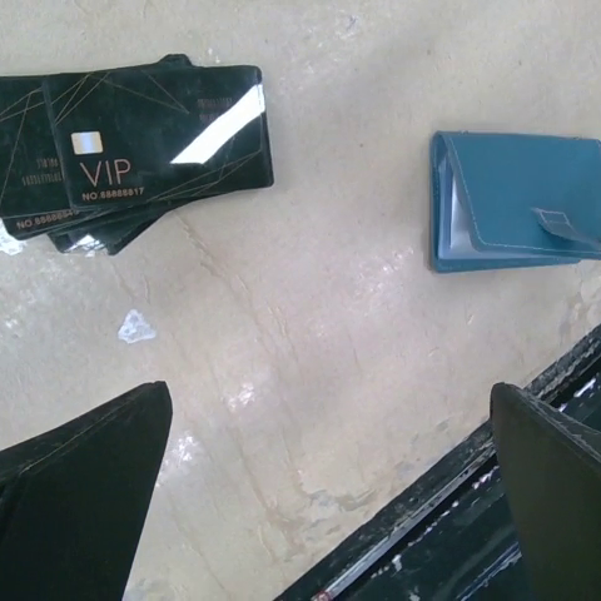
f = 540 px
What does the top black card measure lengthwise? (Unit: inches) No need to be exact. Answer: About 3 inches.
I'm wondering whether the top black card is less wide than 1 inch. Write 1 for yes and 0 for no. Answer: 0
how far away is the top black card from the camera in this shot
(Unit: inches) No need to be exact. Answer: The camera is 9 inches from the top black card.
